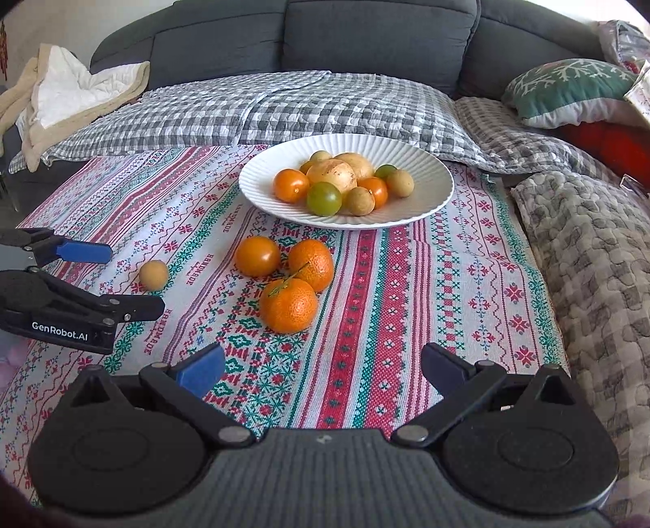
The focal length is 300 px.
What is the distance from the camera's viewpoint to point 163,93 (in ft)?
2.598

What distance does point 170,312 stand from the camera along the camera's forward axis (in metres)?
0.210

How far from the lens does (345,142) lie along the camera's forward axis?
358 mm

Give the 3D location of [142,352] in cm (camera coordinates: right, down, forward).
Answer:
(-13.0, 5.5, 18.5)

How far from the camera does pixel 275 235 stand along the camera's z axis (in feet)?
0.880

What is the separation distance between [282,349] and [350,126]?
0.334 metres

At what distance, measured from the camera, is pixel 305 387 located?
0.171m

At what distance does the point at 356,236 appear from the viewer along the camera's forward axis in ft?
0.830

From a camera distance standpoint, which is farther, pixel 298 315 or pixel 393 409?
pixel 298 315

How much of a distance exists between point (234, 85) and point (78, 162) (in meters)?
0.447

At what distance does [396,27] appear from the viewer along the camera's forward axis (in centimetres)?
61.7

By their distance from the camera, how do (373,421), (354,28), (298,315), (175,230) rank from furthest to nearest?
1. (354,28)
2. (175,230)
3. (298,315)
4. (373,421)

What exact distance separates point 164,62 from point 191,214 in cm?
104.1

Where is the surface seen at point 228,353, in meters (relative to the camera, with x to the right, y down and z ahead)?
(-0.061, 0.051, 0.186)

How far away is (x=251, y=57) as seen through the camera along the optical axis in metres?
0.790

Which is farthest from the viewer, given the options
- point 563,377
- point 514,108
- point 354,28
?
point 354,28

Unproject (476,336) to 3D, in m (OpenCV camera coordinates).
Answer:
(0.106, 0.042, 0.186)

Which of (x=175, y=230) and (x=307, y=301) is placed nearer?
(x=307, y=301)

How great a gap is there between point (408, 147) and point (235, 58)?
841 millimetres

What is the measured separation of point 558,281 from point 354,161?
0.236 m

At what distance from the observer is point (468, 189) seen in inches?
13.18

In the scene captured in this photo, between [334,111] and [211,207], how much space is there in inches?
9.39

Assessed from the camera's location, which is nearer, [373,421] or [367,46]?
[373,421]
